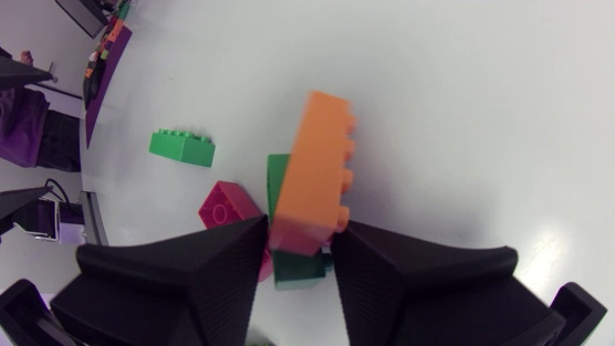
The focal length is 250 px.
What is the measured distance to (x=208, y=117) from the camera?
0.206m

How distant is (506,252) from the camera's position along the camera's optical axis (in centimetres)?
4.4

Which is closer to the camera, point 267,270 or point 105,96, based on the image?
point 267,270

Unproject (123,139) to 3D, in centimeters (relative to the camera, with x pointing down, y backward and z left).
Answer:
(-4.8, -32.6, 29.8)

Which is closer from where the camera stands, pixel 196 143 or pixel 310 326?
pixel 310 326

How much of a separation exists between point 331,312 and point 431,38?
171mm

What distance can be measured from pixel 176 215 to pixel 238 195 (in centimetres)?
10.2

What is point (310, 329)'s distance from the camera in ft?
0.451

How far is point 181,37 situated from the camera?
0.266 m

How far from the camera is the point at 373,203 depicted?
5.08 inches

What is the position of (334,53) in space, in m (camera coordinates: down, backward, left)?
(-0.077, -0.150, -0.018)

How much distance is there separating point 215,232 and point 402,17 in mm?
156

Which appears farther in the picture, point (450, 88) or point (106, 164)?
point (106, 164)

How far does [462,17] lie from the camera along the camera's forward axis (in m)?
0.108

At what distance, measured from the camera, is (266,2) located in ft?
0.628

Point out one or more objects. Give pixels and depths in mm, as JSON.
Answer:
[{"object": "dark green brick", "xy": [292, 270], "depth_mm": 110}, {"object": "tilted orange brick", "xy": [316, 168], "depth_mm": 89}]

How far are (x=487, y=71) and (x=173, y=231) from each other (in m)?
0.279

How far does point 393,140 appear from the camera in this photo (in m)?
0.127
